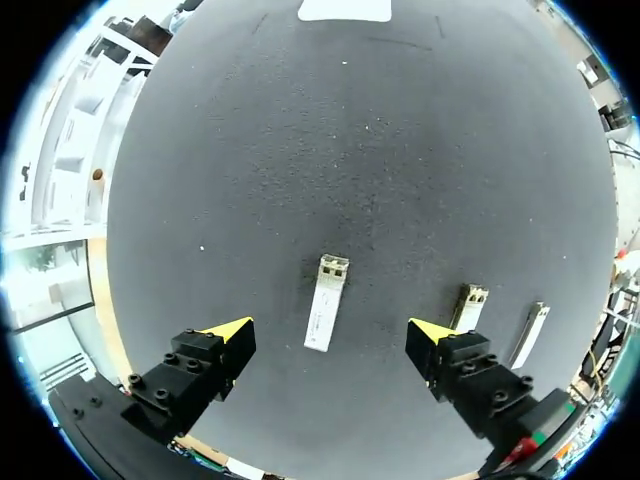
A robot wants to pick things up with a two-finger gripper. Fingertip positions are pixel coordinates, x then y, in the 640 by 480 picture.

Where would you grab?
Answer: [[295, 298], [356, 313]]

